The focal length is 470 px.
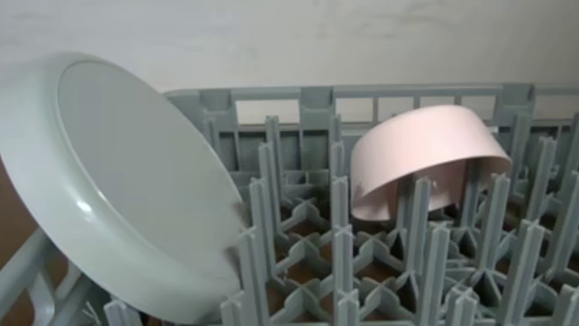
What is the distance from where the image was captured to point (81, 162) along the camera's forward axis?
0.22 m

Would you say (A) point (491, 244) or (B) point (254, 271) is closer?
(B) point (254, 271)

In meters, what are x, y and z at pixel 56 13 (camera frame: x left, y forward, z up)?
(0.277, 0.588, 0.178)

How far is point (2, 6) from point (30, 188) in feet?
1.60

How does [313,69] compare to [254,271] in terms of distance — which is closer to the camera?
[254,271]

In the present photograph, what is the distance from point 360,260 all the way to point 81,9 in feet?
1.51

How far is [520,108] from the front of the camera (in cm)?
42.8

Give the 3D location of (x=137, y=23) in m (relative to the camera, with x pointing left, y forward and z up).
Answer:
(0.182, 0.588, 0.168)

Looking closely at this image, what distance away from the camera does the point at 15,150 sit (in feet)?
0.70

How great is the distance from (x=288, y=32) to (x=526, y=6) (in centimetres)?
28.7

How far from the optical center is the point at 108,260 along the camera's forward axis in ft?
0.69

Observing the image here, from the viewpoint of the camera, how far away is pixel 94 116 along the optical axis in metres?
0.26

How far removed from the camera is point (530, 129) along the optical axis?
0.44 metres

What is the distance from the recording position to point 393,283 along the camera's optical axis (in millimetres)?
318

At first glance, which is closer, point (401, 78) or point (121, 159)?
point (121, 159)

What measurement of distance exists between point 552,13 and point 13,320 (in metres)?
0.62

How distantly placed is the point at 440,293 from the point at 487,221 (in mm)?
75

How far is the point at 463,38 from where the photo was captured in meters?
0.56

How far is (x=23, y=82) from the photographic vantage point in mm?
235

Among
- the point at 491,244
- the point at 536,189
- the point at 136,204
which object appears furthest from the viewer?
the point at 536,189

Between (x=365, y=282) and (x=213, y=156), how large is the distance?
0.482ft

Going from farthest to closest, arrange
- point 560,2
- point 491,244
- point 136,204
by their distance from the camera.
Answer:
point 560,2
point 491,244
point 136,204

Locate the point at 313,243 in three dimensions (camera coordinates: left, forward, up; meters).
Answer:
(-0.020, 0.371, -0.064)
